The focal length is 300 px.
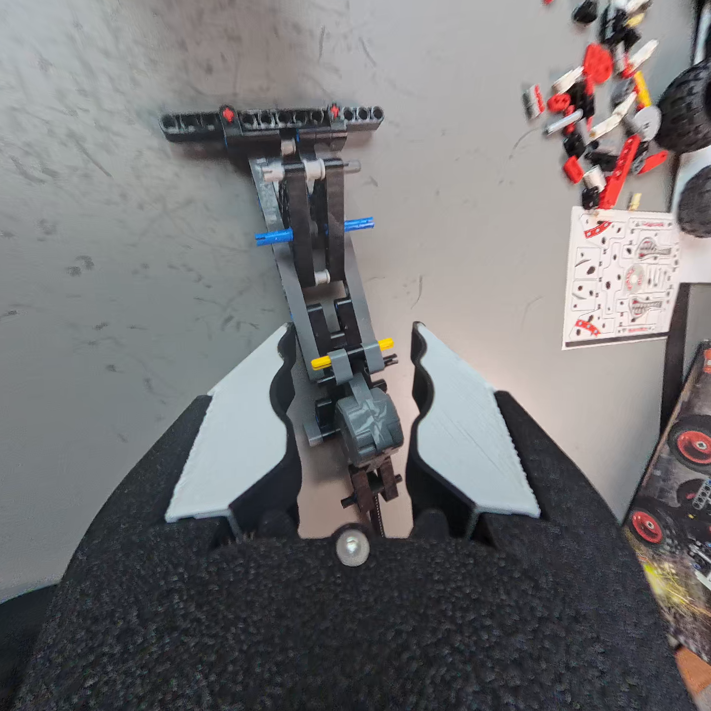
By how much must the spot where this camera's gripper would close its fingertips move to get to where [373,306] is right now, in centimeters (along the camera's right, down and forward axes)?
(1.1, -1.5, 2.8)

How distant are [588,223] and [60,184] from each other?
12.48 inches

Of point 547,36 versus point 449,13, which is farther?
point 547,36

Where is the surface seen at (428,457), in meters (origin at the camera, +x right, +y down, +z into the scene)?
(0.018, 0.025, 0.072)

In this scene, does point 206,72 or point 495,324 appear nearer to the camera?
point 206,72

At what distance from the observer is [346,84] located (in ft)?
0.509

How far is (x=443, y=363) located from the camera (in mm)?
105

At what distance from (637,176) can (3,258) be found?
0.396m

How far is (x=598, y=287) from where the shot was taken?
241 mm

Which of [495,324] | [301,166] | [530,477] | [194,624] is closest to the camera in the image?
[194,624]

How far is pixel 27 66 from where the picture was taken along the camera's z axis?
11.6 cm

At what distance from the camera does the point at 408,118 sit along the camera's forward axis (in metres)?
0.169

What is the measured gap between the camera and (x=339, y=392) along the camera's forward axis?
0.155 metres

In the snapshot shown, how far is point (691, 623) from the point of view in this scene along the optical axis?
0.785 feet

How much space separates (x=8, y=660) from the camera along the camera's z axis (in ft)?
0.419

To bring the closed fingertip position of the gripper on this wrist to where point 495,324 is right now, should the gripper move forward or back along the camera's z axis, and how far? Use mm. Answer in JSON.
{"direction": "forward", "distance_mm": 60}

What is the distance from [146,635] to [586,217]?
307 millimetres

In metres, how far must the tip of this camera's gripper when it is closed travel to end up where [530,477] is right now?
0.103

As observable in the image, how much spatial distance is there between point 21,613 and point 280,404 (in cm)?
16.5

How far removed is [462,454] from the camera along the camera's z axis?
0.073m

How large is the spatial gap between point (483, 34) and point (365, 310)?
7.05 inches

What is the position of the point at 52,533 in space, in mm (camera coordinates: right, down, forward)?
(-145, 85, 142)

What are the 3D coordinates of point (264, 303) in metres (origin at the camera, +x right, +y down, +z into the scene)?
(-0.049, -0.028, 0.159)

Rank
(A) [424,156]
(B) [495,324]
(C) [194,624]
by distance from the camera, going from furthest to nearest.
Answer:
(B) [495,324] → (A) [424,156] → (C) [194,624]

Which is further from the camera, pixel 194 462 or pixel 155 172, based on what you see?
pixel 155 172

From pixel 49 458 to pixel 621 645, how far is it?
20.4 centimetres

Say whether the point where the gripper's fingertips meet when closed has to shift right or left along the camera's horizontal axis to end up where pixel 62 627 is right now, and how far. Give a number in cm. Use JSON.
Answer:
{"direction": "left", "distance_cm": 4.5}
